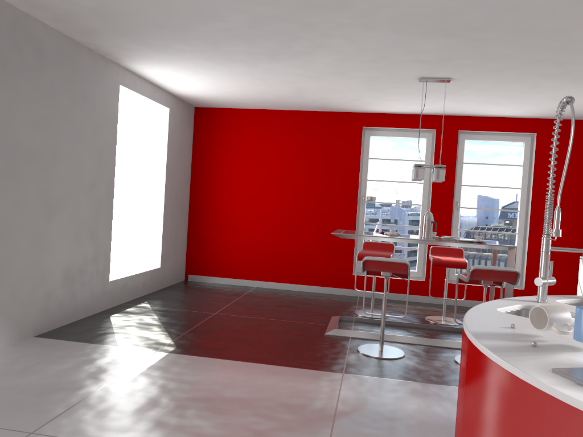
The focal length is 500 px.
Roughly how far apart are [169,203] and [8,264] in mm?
3047

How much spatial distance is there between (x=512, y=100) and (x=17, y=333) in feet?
18.2

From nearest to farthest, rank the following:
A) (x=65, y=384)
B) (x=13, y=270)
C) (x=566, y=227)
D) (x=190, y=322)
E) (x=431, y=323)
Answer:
(x=65, y=384) < (x=13, y=270) < (x=190, y=322) < (x=431, y=323) < (x=566, y=227)

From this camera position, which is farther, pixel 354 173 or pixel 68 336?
pixel 354 173

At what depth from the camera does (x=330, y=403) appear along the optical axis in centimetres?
322

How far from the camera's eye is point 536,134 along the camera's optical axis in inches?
266

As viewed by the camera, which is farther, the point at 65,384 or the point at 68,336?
the point at 68,336

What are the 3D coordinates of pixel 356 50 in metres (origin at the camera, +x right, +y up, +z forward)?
(0.56, 1.44, 4.31)

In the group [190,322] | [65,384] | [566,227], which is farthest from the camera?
[566,227]

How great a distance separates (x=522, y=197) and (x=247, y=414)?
5.38 metres

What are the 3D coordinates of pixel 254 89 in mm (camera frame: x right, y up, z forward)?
(-443, 1555, 6090)

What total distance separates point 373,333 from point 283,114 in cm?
366

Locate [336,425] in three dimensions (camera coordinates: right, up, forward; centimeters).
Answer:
(26, -119, 290)

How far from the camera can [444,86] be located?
17.6 ft

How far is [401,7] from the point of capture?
333cm

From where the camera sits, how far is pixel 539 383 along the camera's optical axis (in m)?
1.20

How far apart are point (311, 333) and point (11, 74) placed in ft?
11.1

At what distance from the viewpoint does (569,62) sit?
428 cm

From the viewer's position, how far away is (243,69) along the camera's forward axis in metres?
5.17

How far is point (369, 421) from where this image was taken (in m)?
2.99

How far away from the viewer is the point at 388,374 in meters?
3.88

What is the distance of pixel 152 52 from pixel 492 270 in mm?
3614

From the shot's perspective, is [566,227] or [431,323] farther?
[566,227]
